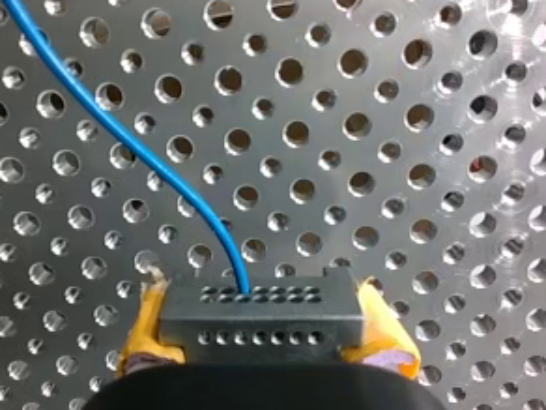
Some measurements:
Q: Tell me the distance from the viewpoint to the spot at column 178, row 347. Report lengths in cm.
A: Roughly 11 centimeters from the viewpoint.
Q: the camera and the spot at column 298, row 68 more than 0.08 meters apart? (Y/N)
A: Y
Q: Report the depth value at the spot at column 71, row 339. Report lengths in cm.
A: Close to 22 centimeters.
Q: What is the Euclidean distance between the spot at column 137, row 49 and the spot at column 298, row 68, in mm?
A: ~53 millimeters
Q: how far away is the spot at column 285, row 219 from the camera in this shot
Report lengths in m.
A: I'd say 0.20 meters.
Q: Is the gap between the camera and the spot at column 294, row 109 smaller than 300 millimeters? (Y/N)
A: Y
